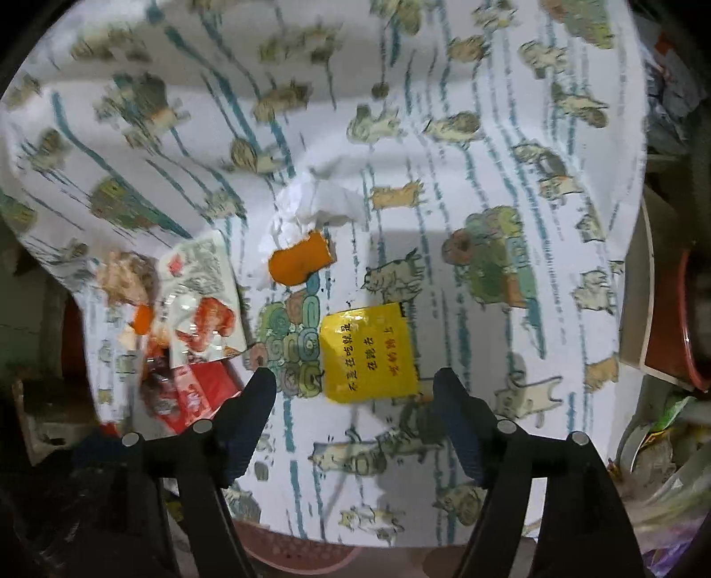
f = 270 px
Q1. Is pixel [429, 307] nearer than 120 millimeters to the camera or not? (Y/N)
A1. N

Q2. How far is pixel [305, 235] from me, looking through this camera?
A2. ~186 millimeters

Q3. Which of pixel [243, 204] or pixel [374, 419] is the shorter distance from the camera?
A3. Pixel [374, 419]

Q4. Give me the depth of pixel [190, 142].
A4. ~126 millimeters

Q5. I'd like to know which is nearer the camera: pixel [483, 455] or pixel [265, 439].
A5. Pixel [483, 455]

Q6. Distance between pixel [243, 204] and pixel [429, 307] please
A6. ~173 millimeters

